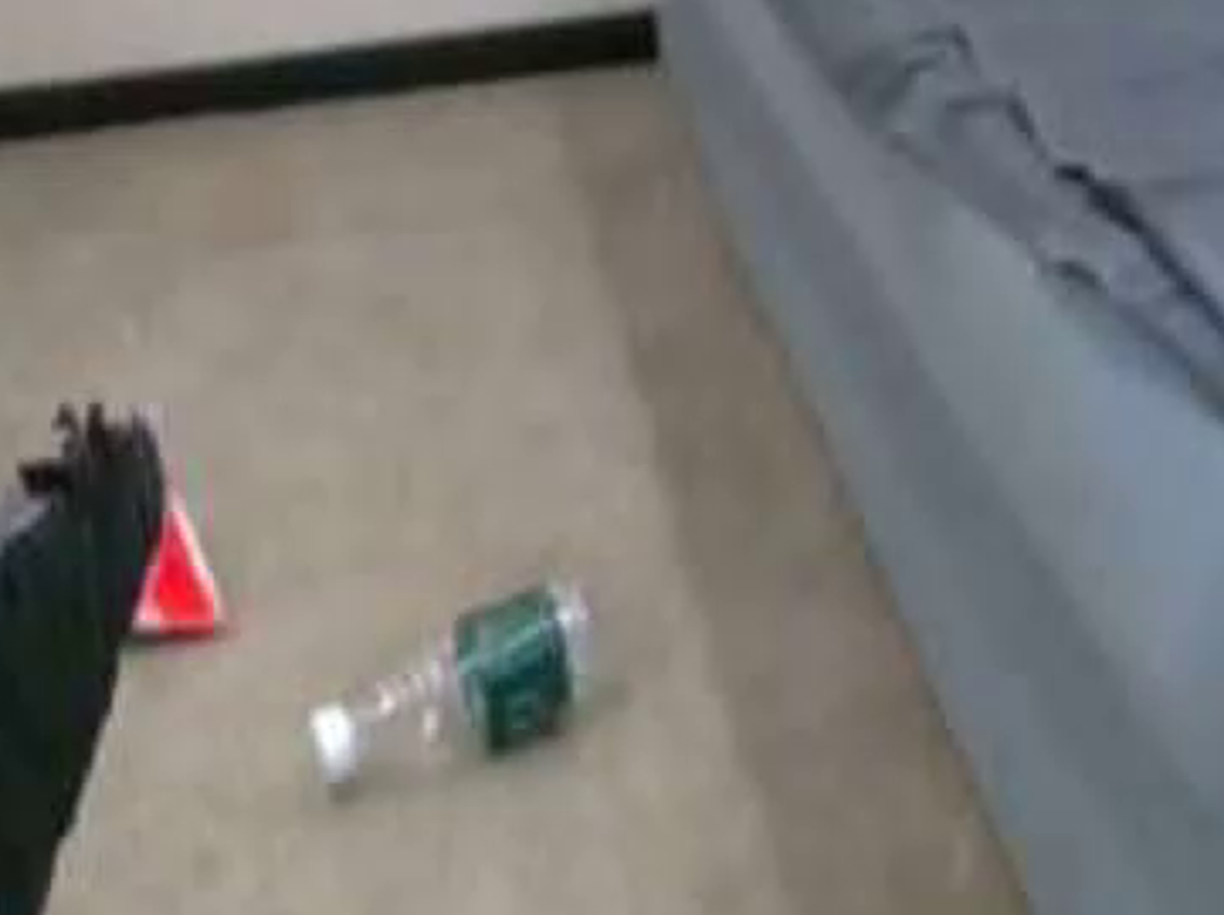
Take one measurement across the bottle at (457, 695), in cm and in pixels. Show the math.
True size ≈ 16.5 cm
Endpoints: (313, 756), (588, 641)
Size in the image = √((588 − 313)² + (756 − 641)²) = 298 px
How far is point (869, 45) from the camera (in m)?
0.91
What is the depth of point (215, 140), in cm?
182.1
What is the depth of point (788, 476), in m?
1.21
